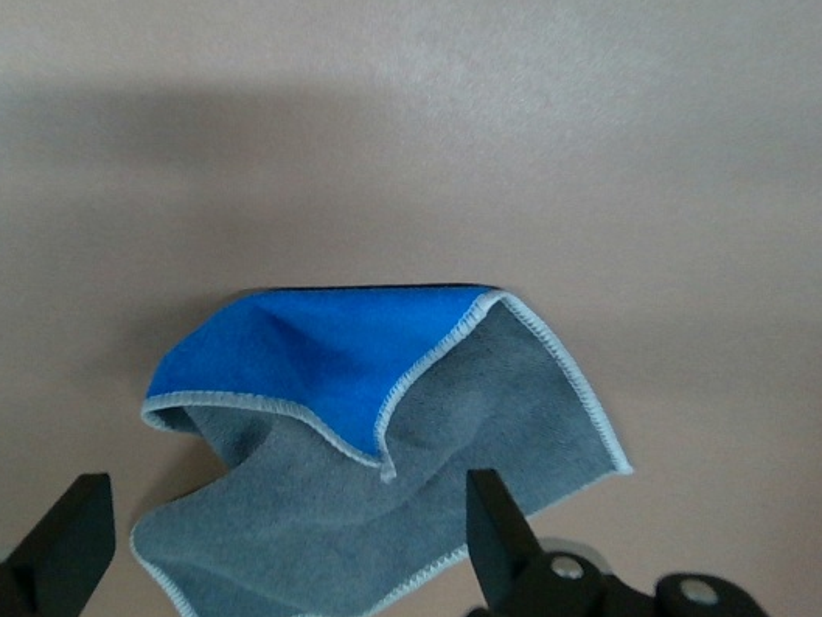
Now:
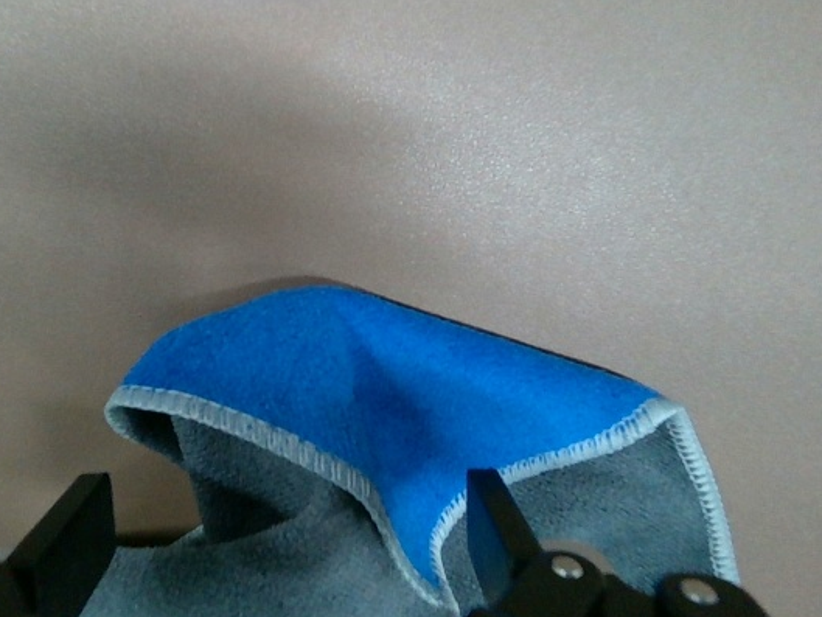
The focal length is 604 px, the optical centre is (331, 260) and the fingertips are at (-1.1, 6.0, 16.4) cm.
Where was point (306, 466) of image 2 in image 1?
[261, 409]
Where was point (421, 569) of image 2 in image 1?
[365, 449]
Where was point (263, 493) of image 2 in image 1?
[250, 434]
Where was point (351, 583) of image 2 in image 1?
[319, 469]
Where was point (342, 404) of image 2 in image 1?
[274, 366]
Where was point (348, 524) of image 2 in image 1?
[301, 435]
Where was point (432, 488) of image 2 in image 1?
[367, 398]
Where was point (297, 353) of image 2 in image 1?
[238, 345]
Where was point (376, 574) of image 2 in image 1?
[337, 460]
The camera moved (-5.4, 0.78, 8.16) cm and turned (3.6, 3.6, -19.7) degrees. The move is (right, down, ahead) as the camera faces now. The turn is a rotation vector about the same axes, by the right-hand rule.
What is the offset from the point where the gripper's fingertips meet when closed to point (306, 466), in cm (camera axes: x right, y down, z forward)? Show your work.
Same point in image 1: (261, 409)
Lens distortion: small
With the camera's turn undone = (261, 409) rotated by (-3.6, -3.6, 19.7) degrees = (167, 411)
Shift in x = 167 - 306 = -139 px
Pixels from centre = 167 - 331 = -164 px
Depth = (focal length * move right - pixels from centre * move ahead) / shift = (604 * (-5.4) - (-164) * 8.16) / (-139) = (-3261.6 - (-1338.24)) / (-139) = -1923.36 / (-139) = 13.8 cm
Right of the camera = (x - centre x) * depth / focal length = (306 - 331) * 13.8 / 604 = -0.6 cm
Down from the camera = (y - centre y) * depth / focal length = (466 - 260) * 13.8 / 604 = 4.7 cm
From the fingertips = (right, down, depth) - fingertips = (-0.6, 4.7, 13.8) - (-1.1, 6.0, 16.4) = (0.5, -1.3, -2.6) cm
Between the fingers? maybe
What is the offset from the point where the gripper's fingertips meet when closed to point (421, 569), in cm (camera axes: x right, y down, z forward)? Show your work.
Same point in image 1: (365, 449)
Lens distortion: small
With the camera's turn undone = (365, 449) rotated by (-3.6, -3.6, 19.7) degrees = (254, 485)
Shift in x = 254 - 421 = -167 px
Pixels from centre = 254 - 331 = -77 px
Depth = (focal length * move right - pixels from centre * move ahead) / shift = (604 * (-5.4) - (-77) * 8.16) / (-167) = (-3261.6 - (-628.32)) / (-167) = -2633.28 / (-167) = 15.8 cm
Right of the camera = (x - centre x) * depth / focal length = (421 - 331) * 15.8 / 604 = 2.4 cm
Down from the camera = (y - centre y) * depth / focal length = (569 - 260) * 15.8 / 604 = 8.1 cm
From the fingertips = (right, down, depth) - fingertips = (2.4, 8.1, 15.8) - (-1.1, 6.0, 16.4) = (3.5, 2.1, -0.6) cm
Between the fingers? no
